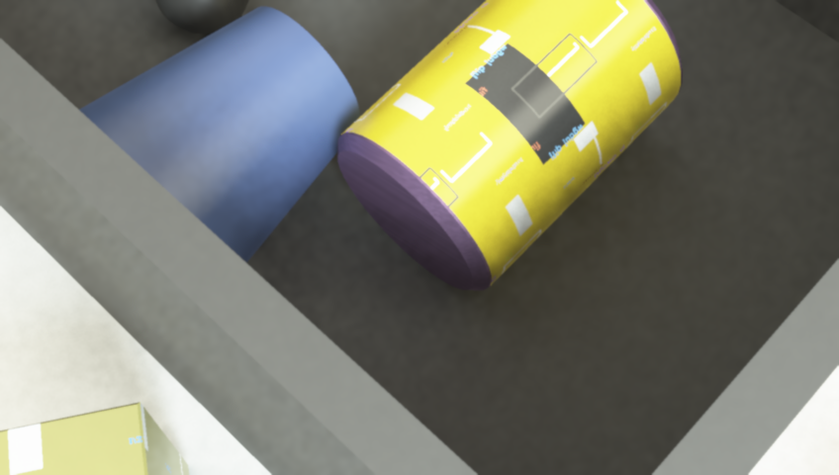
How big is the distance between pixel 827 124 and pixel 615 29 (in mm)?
123

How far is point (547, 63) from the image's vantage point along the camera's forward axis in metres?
0.374

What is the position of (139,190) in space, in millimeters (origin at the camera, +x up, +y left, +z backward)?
(11, 63, -253)

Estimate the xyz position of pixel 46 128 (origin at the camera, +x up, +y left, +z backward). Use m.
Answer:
(0.025, 0.086, -0.260)

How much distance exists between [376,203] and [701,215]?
0.128m

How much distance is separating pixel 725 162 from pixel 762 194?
1.9 cm

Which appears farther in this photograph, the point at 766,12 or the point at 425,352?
the point at 766,12

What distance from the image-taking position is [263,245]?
43.2cm

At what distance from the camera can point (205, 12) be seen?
17.69 inches

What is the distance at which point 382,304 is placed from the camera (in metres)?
0.421

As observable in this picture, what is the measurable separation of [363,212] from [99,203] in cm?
19.3

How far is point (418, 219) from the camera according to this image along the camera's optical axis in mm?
379

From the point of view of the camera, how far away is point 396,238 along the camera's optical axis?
0.422 metres

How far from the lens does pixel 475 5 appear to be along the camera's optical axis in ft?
1.578

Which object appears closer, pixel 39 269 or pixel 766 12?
pixel 39 269

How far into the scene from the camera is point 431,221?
0.368 metres

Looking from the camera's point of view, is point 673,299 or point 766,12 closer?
point 673,299
